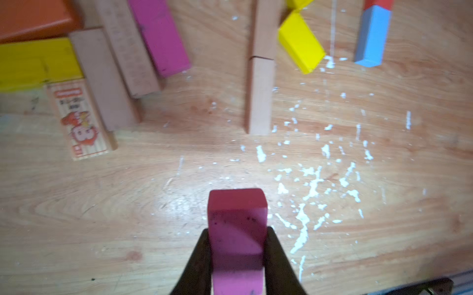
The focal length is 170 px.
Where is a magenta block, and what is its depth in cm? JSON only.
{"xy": [151, 12], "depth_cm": 14.1}
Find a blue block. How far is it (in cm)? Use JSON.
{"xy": [377, 15], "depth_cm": 20.3}
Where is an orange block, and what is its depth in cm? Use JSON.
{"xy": [56, 14], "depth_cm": 12.5}
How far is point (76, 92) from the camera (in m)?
0.134
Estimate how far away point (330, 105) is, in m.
0.218
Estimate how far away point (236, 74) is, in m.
0.180
